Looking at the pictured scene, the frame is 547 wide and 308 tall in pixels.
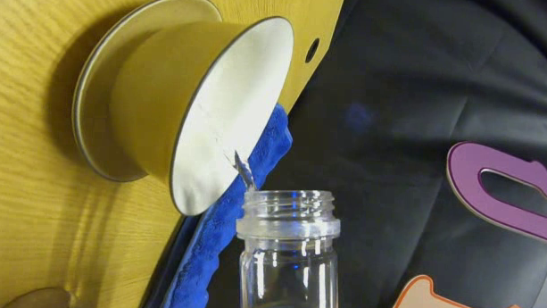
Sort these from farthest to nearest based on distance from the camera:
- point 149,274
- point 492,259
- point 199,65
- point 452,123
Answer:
point 452,123 → point 492,259 → point 149,274 → point 199,65

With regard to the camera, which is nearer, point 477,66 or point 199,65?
point 199,65

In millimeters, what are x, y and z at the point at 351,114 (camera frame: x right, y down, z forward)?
(146, -89, 532)

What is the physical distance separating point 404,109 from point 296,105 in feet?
0.69

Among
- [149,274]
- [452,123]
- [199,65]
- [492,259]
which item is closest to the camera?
[199,65]

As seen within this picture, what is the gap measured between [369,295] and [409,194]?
0.705 feet

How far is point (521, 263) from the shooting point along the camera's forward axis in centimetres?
37.8

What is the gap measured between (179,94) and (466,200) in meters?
0.47

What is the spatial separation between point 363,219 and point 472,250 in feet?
0.75

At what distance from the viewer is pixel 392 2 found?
0.49 metres

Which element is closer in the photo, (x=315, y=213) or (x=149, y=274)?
(x=315, y=213)

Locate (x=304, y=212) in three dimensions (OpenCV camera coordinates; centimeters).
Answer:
(1.1, 2.2, 9.4)

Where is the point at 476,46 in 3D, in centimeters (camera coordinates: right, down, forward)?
(45.9, -31.7, 51.0)

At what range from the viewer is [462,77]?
20.55 inches

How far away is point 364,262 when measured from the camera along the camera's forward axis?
16.87 inches

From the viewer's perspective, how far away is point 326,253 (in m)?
0.09

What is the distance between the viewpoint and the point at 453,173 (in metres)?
0.44

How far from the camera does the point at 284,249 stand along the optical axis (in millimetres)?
90

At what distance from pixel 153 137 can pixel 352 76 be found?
0.51 m

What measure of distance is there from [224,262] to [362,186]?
29.0cm

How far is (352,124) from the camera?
1.724 feet

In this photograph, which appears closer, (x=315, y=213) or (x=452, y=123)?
(x=315, y=213)

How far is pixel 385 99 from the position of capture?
0.53m
